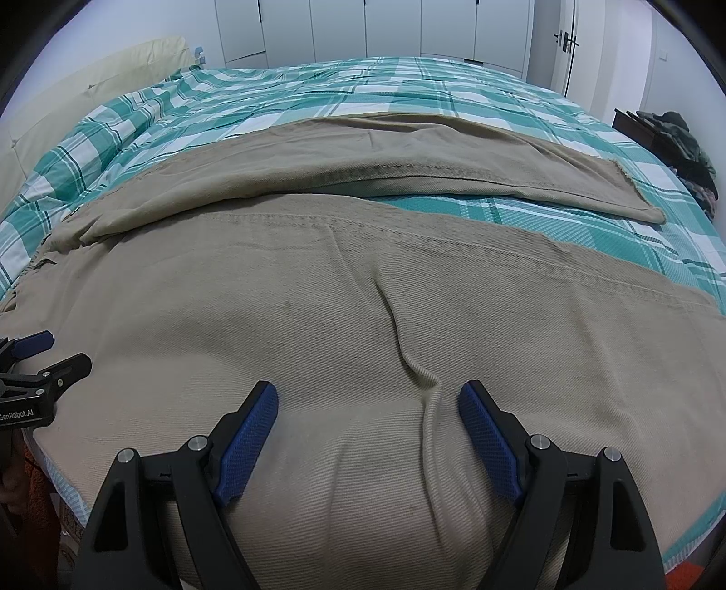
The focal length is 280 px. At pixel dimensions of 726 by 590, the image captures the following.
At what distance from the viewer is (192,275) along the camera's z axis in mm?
141

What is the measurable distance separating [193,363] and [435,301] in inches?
4.72

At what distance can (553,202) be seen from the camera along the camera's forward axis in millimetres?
184

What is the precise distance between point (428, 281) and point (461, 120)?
262 mm

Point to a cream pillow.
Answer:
(91, 81)

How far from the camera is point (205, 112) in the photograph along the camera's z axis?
0.505 metres

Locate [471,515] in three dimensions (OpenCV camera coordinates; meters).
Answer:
(0.035, 0.069, 0.071)

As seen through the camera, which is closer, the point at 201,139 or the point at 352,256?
the point at 352,256

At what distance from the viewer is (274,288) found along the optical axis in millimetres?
132

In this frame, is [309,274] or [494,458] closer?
[494,458]

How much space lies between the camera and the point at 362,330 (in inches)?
4.76

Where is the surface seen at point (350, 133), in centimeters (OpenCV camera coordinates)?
(-1.9, -19.6, 26.2)

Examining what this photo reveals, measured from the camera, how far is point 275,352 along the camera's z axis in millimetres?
117

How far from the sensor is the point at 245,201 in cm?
18.4

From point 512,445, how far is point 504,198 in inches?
7.14

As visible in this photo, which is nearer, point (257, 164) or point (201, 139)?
point (257, 164)

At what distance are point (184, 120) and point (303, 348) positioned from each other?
81.7cm

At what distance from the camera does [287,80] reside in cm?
70.4
